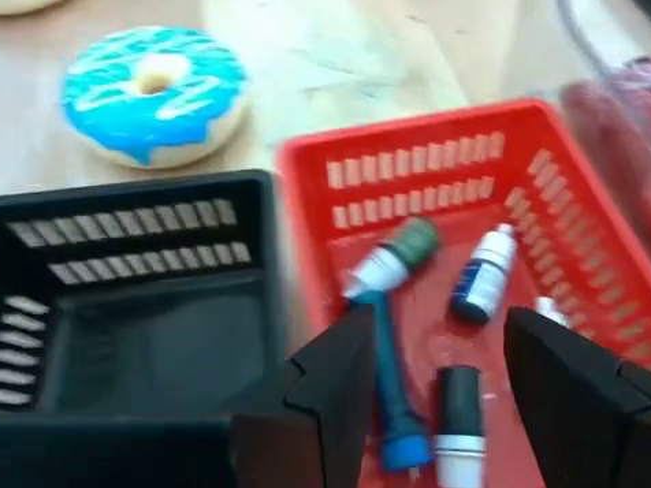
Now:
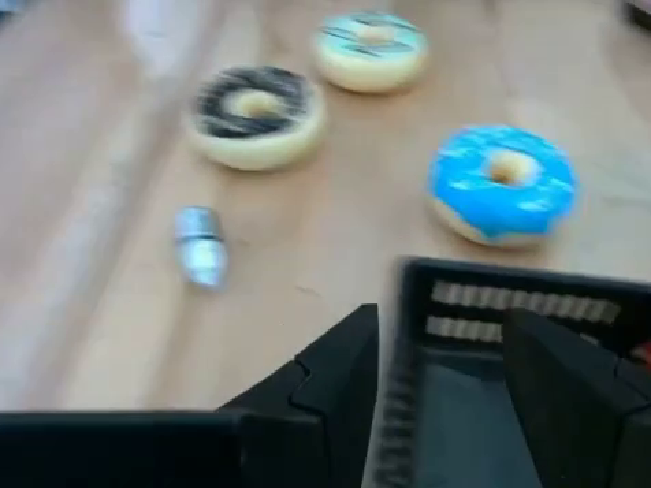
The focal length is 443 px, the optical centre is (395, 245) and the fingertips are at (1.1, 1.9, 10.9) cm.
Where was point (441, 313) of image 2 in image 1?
[59, 259]
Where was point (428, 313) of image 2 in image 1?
[47, 262]
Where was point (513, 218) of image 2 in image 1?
[159, 131]
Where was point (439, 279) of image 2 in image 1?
[14, 221]
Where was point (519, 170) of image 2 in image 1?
[172, 74]
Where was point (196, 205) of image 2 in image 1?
out of view
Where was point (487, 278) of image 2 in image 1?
[70, 205]
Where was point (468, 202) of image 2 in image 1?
[97, 124]
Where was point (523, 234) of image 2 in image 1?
[176, 147]
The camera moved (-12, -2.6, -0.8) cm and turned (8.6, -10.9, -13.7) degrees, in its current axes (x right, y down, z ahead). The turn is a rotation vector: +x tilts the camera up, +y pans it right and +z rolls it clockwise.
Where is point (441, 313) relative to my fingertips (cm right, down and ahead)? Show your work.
In image 1: (59, 259)
Lens distortion: small
Corrected for the turn = (59, 259) rotated by (-8.6, 10.9, 13.7) degrees = (173, 258)
Parallax in x = 173 - 441 = -268 px
Pixels from centre = 173 - 395 = -222 px
Depth = (focal length × move right - pixels from centre × move ahead) / parallax = (443 × (-12) - (-222) × (-0.8)) / (-268) = (-5316 - 177.6) / (-268) = -5493.6 / (-268) = 20.5 cm
Right of the camera = (x - centre x) × depth / focal length = (441 - 395) × 20.5 / 443 = 2.1 cm
Down from the camera = (y - centre y) × depth / focal length = (313 - 245) × 20.5 / 443 = 3.1 cm
From the fingertips = (right, down, depth) - fingertips = (2.1, 3.1, 20.5) - (1.1, 1.9, 10.9) = (1.0, 1.2, 9.6) cm
Between the fingers? no
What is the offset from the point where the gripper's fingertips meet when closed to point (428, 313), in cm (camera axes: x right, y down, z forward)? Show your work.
In image 1: (47, 262)
Lens distortion: small
Corrected for the turn = (47, 262) rotated by (-8.6, 10.9, 13.7) degrees = (163, 258)
Parallax in x = 163 - 428 = -265 px
Pixels from centre = 163 - 395 = -232 px
Depth = (focal length × move right - pixels from centre × move ahead) / parallax = (443 × (-12) - (-232) × (-0.8)) / (-265) = (-5316 - 185.6) / (-265) = -5501.6 / (-265) = 20.8 cm
Right of the camera = (x - centre x) × depth / focal length = (428 - 395) × 20.8 / 443 = 1.5 cm
Down from the camera = (y - centre y) × depth / focal length = (313 - 245) × 20.8 / 443 = 3.2 cm
From the fingertips = (right, down, depth) - fingertips = (1.5, 3.2, 20.8) - (1.1, 1.9, 10.9) = (0.4, 1.3, 9.9) cm
Between the fingers? no
